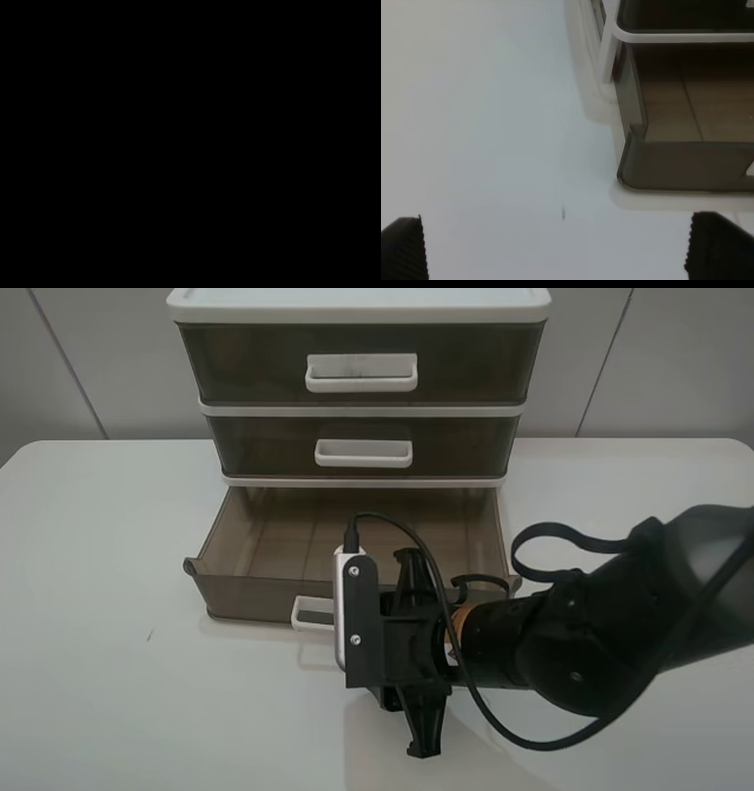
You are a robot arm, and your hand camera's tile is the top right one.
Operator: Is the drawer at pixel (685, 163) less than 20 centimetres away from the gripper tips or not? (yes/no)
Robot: no
